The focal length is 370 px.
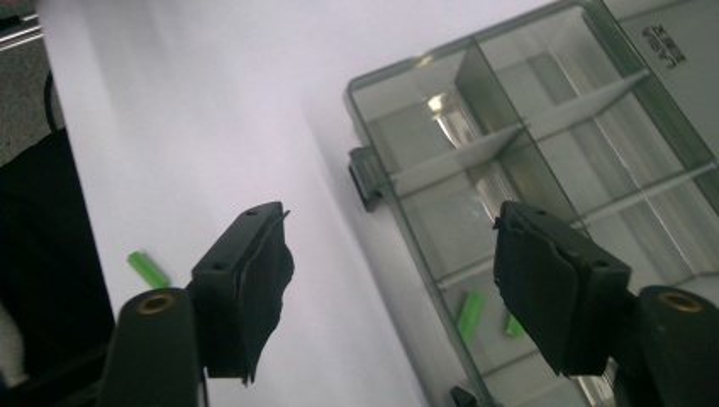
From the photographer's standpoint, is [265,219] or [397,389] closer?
[265,219]

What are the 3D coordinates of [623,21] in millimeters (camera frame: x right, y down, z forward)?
(140, -96, 194)

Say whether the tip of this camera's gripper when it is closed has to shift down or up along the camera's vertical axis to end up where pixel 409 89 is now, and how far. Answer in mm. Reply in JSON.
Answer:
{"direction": "up", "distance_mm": 67}

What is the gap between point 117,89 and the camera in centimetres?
21.5

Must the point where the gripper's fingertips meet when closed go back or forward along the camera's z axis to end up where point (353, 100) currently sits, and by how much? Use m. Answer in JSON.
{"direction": "forward", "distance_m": 0.052}

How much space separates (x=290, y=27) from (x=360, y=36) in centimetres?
4.3

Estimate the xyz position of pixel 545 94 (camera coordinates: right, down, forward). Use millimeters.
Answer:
(105, -61, 206)

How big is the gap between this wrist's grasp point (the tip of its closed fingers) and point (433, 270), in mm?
83

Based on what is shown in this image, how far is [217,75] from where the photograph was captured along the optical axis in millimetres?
215

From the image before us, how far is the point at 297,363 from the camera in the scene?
17.7cm

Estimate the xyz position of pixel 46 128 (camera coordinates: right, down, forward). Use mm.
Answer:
(-792, -191, 928)

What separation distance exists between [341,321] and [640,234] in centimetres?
15.9

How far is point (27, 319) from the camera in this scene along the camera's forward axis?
26.7 centimetres

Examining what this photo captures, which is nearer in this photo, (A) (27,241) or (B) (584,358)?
(B) (584,358)

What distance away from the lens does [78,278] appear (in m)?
0.287

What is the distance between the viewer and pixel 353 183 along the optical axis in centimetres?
19.8

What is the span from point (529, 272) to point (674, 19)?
20.9 cm

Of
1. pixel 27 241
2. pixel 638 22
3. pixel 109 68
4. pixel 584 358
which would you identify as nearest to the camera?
pixel 584 358

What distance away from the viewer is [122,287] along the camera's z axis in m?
0.188

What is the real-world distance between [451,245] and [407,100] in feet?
0.273

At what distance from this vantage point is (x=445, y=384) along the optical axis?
17.4cm

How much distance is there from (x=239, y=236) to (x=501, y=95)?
0.137 metres

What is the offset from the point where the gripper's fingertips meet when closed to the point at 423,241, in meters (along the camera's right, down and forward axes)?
(0.024, 0.013, 0.076)

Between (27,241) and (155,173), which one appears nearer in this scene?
(155,173)

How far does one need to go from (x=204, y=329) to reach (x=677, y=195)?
0.762 feet

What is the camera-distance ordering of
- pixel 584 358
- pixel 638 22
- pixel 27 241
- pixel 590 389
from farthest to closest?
pixel 27 241 → pixel 638 22 → pixel 590 389 → pixel 584 358

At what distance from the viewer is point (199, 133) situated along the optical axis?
20.7cm
